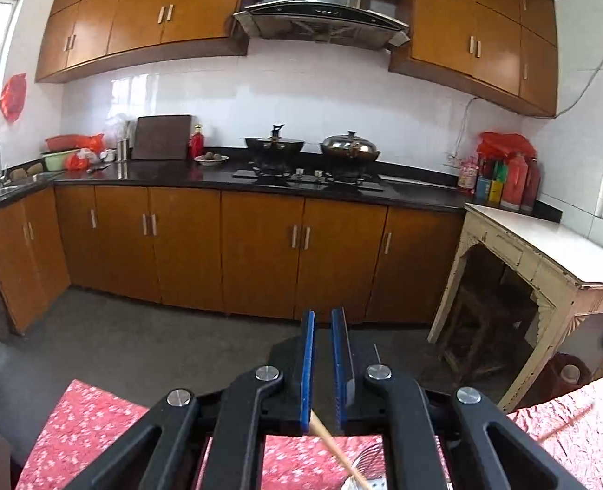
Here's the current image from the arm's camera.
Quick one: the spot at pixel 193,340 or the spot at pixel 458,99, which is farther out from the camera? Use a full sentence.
In terms of distance to the camera, between the spot at pixel 458,99 and the spot at pixel 193,340 the larger belongs to the spot at pixel 458,99.
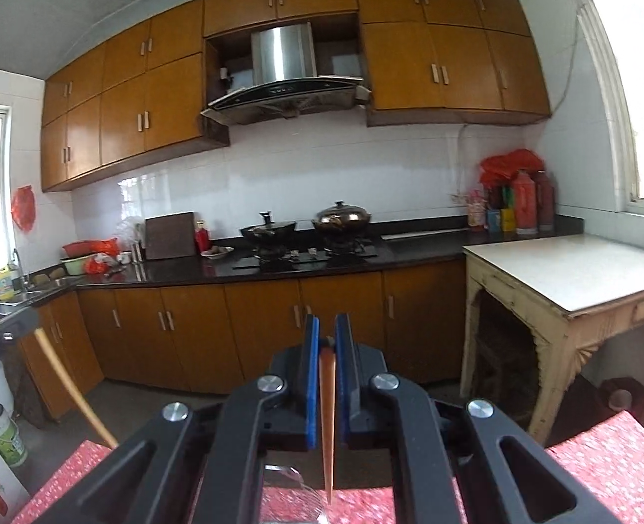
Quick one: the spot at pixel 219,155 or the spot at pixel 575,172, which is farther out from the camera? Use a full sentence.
In terms of distance to the camera, between the spot at pixel 575,172 and the spot at pixel 219,155 the larger belongs to the spot at pixel 219,155.
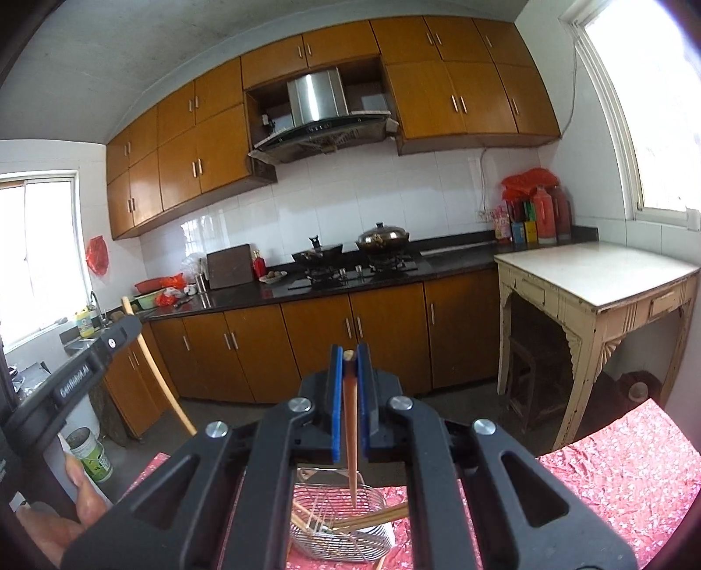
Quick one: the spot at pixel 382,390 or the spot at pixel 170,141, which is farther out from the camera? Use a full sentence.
In terms of distance to the camera, between the spot at pixel 170,141 and the spot at pixel 382,390 the larger belongs to the spot at pixel 170,141.
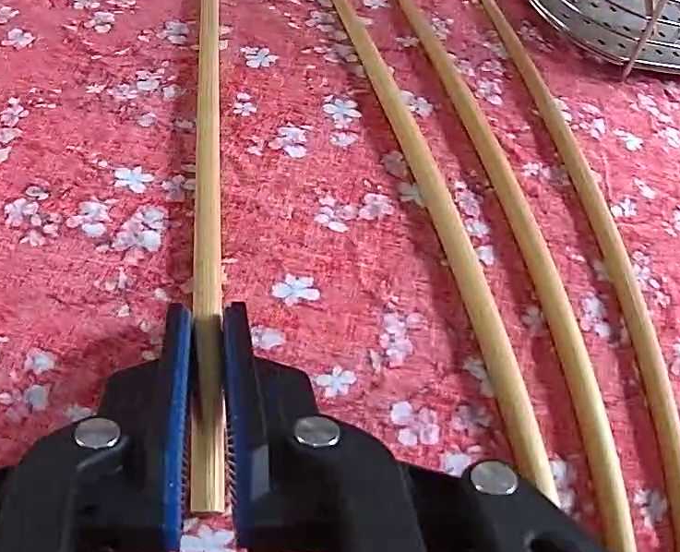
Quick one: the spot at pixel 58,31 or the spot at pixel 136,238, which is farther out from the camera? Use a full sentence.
In terms of distance to the camera, between the spot at pixel 136,238 and the spot at pixel 58,31 the larger belongs to the spot at pixel 58,31.
